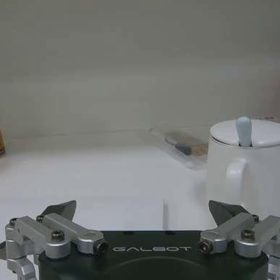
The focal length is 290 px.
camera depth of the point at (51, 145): 0.611 metres
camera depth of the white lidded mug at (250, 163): 0.284 metres
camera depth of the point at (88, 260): 0.117 metres
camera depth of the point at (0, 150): 0.564 metres
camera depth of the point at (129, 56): 0.607 metres
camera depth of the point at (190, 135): 0.577 metres
